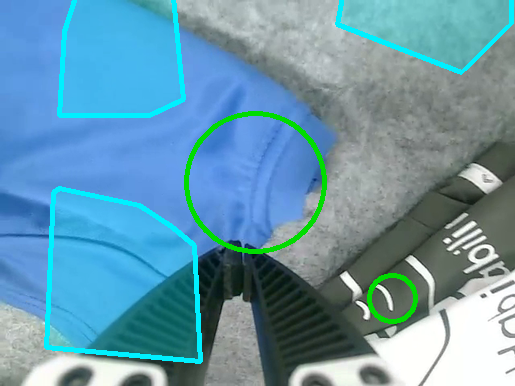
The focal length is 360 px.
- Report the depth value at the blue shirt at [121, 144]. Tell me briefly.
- Depth: 8 inches.
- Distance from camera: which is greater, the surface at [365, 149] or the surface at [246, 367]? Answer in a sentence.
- The surface at [246, 367] is deeper.
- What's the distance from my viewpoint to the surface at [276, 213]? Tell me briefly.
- Close to 7 inches.
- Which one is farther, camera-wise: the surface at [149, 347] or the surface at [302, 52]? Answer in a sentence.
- The surface at [302, 52] is further.
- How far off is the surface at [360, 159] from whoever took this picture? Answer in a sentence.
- The camera is 8 inches from the surface at [360, 159].
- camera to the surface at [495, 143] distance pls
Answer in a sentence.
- It's roughly 8 inches from the lens.
